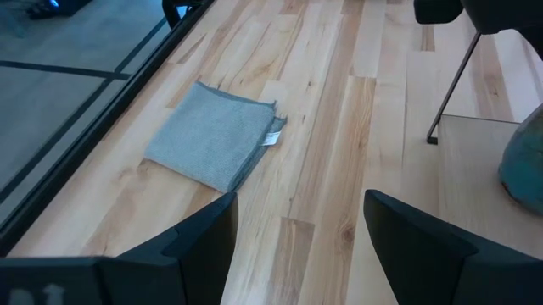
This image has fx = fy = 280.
### Quick one: lateral offset from the jaws to the thin black post near (x=430, y=139), in meters?
0.195 meters to the right

### how far is the thin black post near (x=430, y=139) in front of gripper along the direction its pointing
I need it in meters.
0.249 meters

### Relative to the gripper, is the grey cloth near (x=206, y=143) on the left? Return a boolean.
True

